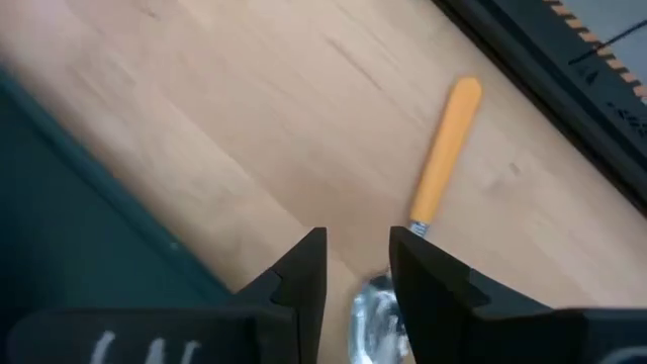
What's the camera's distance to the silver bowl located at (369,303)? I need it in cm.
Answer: 20.2
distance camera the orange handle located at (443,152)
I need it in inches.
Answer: 8.0
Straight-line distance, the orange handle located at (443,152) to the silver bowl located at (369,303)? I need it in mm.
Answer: 105
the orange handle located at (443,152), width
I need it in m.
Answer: 0.016
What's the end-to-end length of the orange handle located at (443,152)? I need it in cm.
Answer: 9.7
